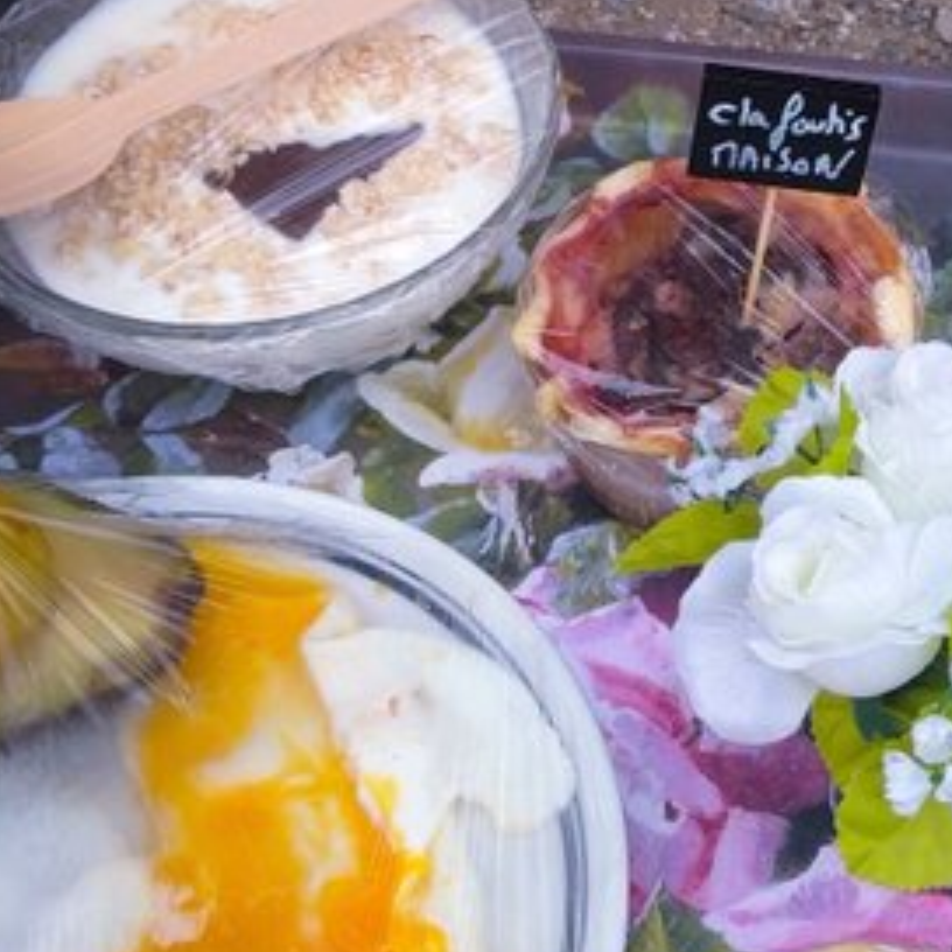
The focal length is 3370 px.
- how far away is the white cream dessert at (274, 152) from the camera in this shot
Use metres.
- 0.734 m
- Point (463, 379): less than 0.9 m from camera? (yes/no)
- Yes
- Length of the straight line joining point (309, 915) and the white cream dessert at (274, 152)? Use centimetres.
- 18.5 cm
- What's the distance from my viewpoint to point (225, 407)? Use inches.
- 28.9 in
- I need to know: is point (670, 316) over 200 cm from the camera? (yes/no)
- No
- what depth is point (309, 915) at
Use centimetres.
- 61.6 cm
